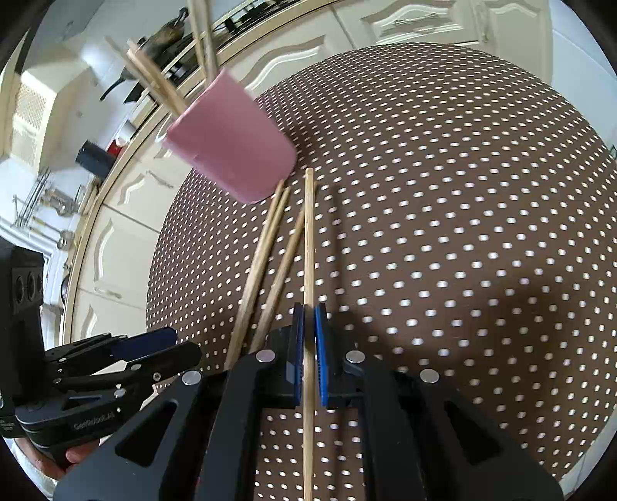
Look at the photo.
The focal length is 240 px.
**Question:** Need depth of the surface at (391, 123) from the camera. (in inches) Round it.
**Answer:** 7 in

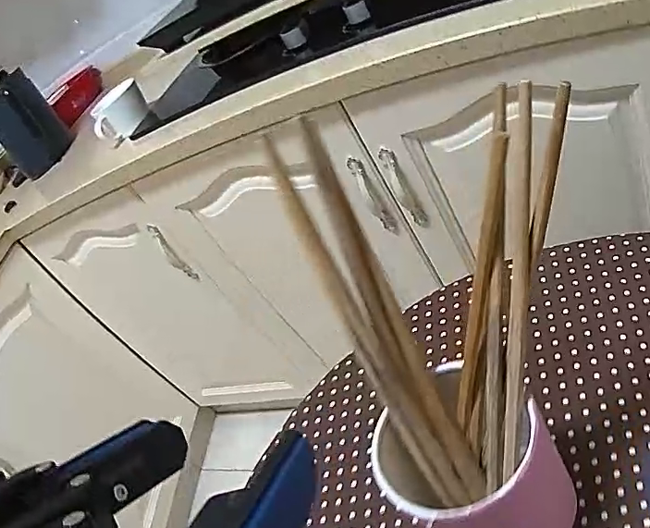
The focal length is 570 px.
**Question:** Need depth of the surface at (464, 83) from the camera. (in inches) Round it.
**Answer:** 24 in

